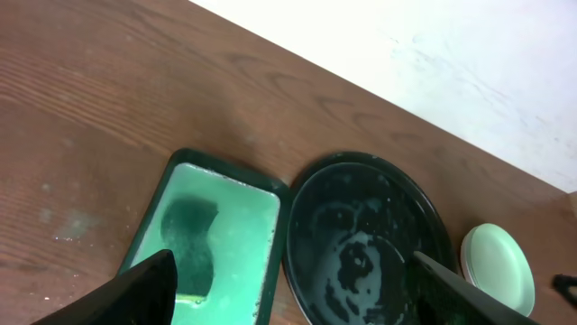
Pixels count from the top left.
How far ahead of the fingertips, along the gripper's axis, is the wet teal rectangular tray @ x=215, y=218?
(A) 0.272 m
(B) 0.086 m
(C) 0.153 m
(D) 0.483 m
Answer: (A)
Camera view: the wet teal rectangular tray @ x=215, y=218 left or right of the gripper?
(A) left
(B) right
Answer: (A)
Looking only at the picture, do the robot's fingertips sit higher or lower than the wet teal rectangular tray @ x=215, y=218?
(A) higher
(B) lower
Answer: (B)
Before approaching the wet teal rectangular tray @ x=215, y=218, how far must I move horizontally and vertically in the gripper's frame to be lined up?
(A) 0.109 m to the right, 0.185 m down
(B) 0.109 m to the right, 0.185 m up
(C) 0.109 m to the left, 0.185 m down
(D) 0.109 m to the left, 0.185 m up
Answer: (C)
